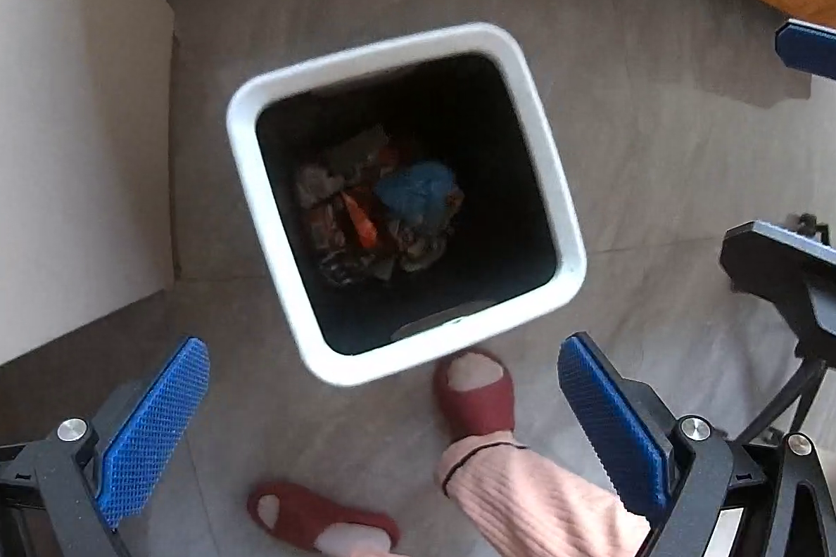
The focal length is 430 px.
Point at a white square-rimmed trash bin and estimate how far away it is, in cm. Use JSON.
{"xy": [461, 83], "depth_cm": 35.3}
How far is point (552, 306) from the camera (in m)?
0.287
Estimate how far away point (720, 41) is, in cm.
66.3
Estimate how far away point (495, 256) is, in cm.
41.5
